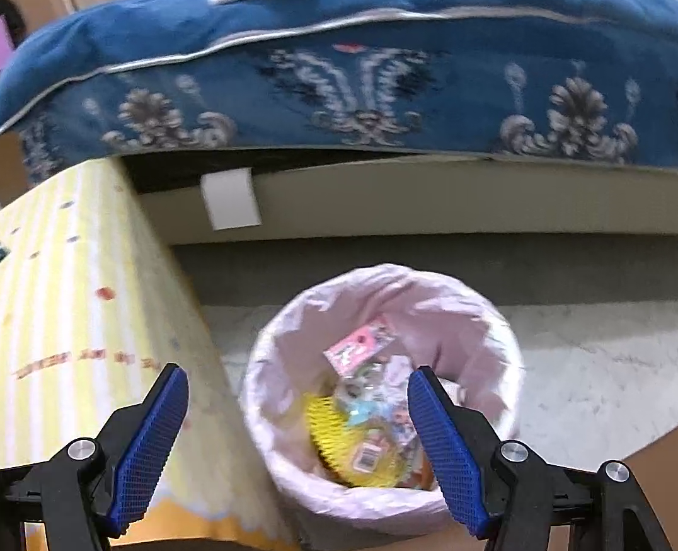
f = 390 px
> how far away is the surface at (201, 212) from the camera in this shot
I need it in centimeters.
62.9
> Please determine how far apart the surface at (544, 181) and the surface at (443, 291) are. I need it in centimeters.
30.6
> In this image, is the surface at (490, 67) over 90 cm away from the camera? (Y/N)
N
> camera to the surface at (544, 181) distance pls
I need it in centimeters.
55.2
